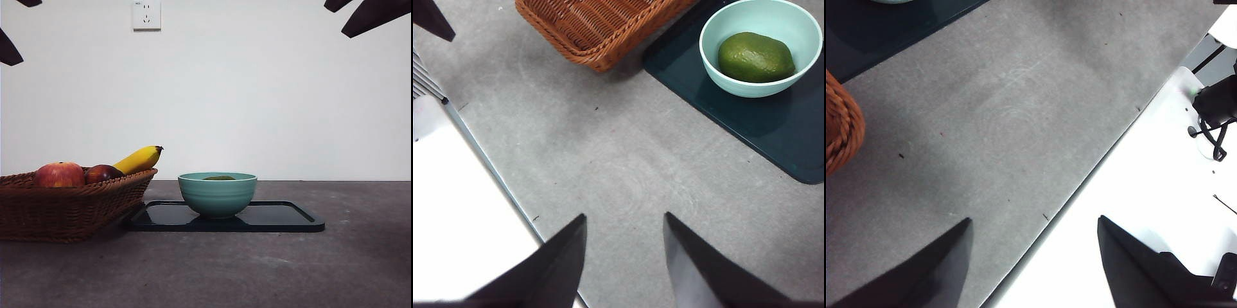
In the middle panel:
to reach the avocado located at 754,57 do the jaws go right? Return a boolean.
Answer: True
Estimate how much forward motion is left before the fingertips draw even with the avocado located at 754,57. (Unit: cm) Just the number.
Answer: 21.4
